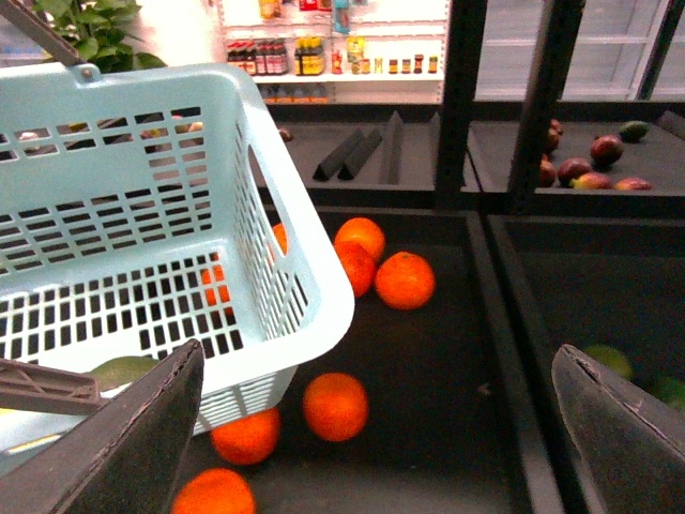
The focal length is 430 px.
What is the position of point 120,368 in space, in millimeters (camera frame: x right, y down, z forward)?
(-181, 87, 345)

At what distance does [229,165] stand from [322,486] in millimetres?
358

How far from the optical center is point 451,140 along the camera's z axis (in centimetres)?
77.2

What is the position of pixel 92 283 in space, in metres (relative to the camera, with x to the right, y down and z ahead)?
(-0.265, 0.022, 0.449)

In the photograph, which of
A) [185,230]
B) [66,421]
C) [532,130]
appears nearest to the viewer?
[66,421]

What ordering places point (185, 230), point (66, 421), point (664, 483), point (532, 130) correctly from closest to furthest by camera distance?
point (664, 483)
point (66, 421)
point (185, 230)
point (532, 130)

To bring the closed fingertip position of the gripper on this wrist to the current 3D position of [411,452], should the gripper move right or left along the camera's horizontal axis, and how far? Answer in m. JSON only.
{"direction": "right", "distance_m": 0.074}

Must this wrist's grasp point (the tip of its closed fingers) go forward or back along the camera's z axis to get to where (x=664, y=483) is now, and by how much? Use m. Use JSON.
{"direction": "back", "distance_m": 0.030}

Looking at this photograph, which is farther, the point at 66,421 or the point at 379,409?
the point at 379,409

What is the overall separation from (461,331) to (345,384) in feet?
0.798

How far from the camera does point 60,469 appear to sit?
62mm

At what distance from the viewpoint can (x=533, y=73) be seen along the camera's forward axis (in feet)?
2.271

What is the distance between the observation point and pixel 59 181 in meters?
0.374

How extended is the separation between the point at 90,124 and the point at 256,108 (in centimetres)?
14.2

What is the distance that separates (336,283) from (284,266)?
0.074 m

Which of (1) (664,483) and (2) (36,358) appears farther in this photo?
(2) (36,358)

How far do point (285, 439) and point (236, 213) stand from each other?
0.857 feet

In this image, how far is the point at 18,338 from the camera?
0.403m

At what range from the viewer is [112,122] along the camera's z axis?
1.198 feet

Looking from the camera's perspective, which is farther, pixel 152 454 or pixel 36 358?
pixel 36 358

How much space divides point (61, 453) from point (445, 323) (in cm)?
63.8

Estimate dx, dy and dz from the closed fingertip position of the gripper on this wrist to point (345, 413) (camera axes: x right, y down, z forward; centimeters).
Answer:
(-0.5, 15.0, 38.4)

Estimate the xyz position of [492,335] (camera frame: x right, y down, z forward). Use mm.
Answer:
(206, 101, 585)

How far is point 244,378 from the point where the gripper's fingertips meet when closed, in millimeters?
119

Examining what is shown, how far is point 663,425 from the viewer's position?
72mm

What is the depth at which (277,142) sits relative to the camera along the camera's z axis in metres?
0.313

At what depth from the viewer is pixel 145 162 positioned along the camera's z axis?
0.391 metres
